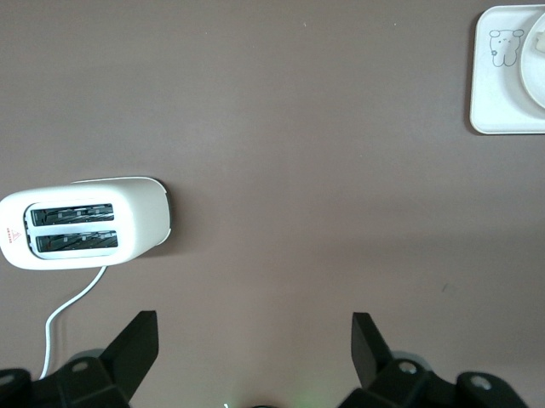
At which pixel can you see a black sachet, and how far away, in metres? There isn't a black sachet in this view.
